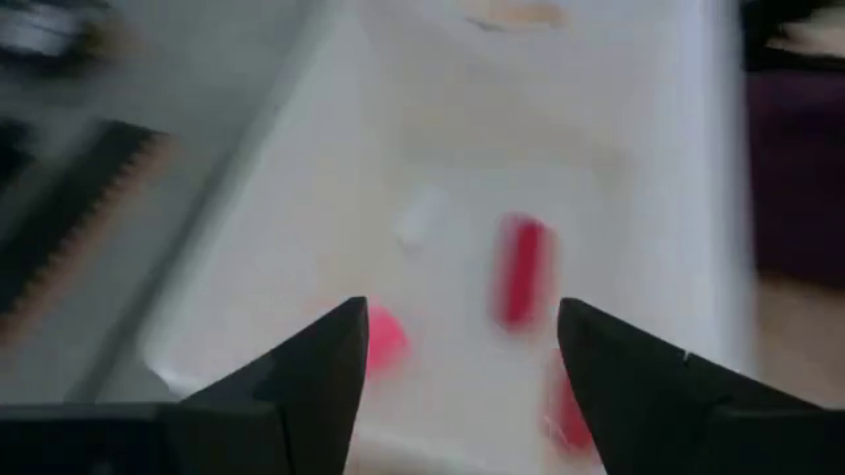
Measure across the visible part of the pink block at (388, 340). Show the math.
Real span: about 6.5 cm
Edges: (387, 372), (390, 311)
Span in the image = sqrt((390 - 387)^2 + (372 - 311)^2) = 61 px
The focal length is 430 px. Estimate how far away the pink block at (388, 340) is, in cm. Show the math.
Distance = focal length * real span / span in the image = 430 * 6.5 / 61 = 45.8 cm
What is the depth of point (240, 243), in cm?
31.2
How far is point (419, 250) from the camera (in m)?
0.51
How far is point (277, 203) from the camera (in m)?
0.34
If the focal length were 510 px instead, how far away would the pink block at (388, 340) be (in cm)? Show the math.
Distance = focal length * real span / span in the image = 510 * 6.5 / 61 = 54.3 cm
